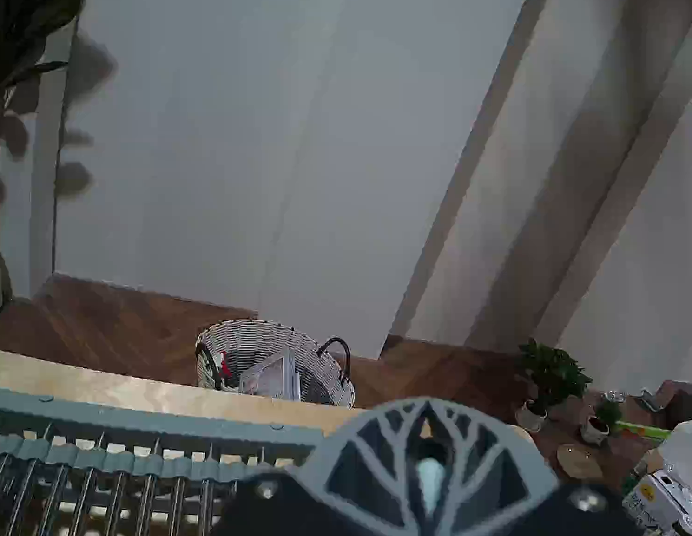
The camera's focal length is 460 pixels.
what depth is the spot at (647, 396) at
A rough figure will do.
The spot at (647, 396) sits about 210 cm away.
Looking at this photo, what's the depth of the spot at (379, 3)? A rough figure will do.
Depth: 125 cm.
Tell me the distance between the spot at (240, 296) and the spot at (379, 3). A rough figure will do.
Best guess: 118 cm.
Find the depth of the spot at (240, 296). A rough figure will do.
Maybe 187 cm.
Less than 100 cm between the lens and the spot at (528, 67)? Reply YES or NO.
NO.
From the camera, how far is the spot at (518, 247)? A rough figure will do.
189 cm or so.
